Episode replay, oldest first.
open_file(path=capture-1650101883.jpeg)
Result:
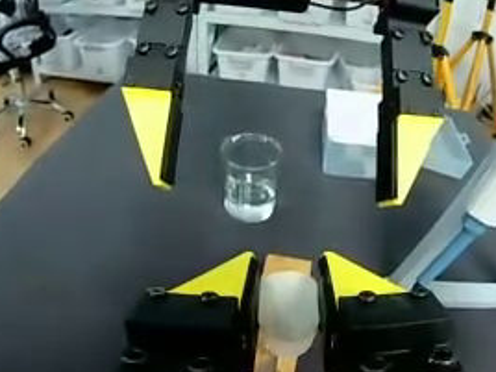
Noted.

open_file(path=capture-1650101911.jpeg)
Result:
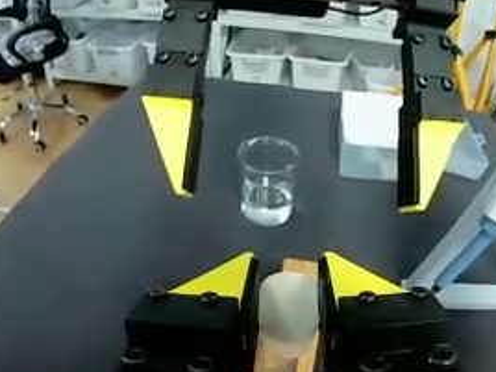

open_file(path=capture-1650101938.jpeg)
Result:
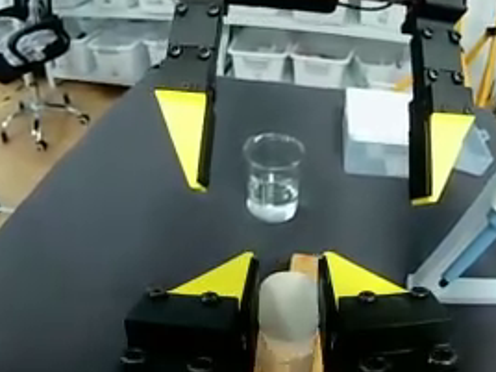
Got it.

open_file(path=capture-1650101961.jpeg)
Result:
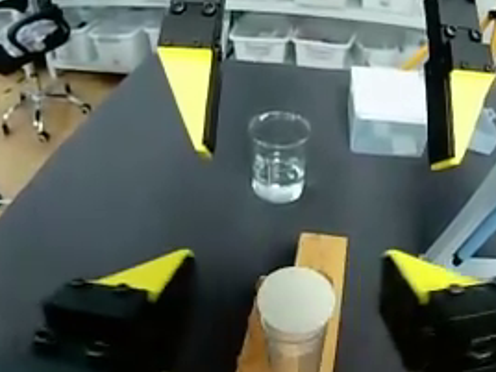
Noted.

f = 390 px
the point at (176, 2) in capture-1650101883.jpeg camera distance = 5.9 inches
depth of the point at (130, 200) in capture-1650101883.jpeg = 18.3 inches
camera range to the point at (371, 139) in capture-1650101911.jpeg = 18.5 inches
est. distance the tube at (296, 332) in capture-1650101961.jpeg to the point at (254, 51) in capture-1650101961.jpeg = 77.7 inches
